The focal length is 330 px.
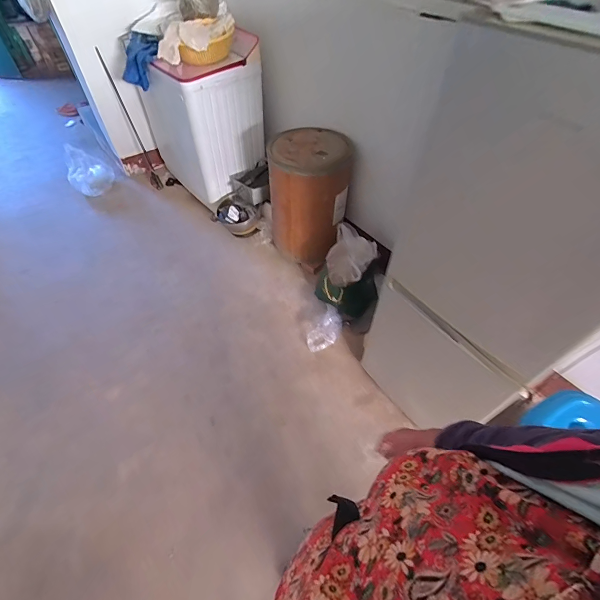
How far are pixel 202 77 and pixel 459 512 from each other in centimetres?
214.4

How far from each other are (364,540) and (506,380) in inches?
30.65

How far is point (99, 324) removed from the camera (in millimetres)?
1839

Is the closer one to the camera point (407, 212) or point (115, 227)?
point (407, 212)

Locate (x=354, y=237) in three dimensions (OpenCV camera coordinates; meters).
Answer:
(0.276, -0.316, 1.658)

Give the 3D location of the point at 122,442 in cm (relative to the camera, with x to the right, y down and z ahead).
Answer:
(-81.2, 65.1, 149.9)

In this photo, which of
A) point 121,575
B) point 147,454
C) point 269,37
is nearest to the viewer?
point 121,575

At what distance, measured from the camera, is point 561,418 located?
1158 mm

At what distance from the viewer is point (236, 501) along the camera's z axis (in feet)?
4.092

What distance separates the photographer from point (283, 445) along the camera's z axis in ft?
4.569

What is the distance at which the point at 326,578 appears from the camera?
0.897 feet

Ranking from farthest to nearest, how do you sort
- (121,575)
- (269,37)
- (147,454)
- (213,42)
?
1. (269,37)
2. (213,42)
3. (147,454)
4. (121,575)

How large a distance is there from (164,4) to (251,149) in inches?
39.01

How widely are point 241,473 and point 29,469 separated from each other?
919 millimetres

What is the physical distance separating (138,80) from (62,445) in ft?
7.020

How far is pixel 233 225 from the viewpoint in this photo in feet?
7.105

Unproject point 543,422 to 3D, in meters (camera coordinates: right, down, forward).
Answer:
(0.898, 0.452, 1.207)

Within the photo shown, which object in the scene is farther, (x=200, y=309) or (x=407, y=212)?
(x=200, y=309)

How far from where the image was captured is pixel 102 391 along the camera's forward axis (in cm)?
164.8

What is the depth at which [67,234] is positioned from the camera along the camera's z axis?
2.315 m

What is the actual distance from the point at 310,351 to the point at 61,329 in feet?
4.491

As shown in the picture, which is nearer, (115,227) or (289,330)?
(289,330)

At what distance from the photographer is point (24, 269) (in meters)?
2.035
